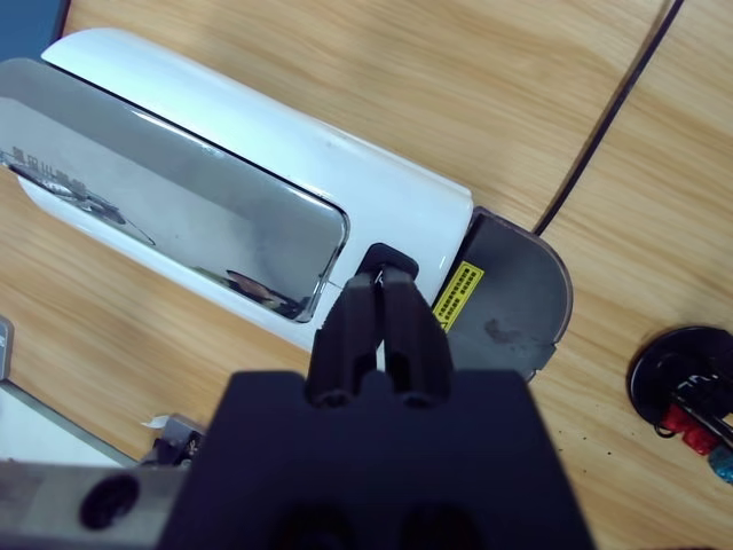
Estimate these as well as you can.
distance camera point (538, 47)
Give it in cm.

28.6

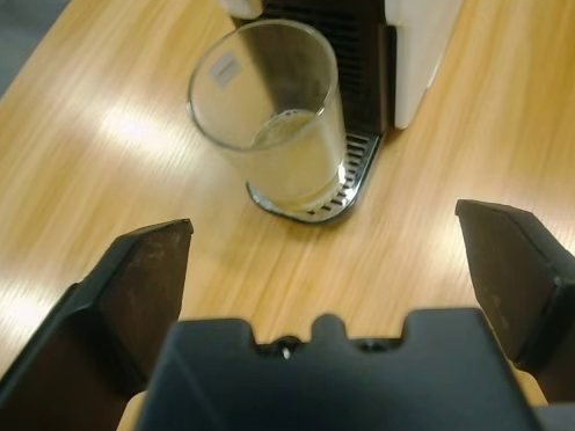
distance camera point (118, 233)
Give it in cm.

29.5

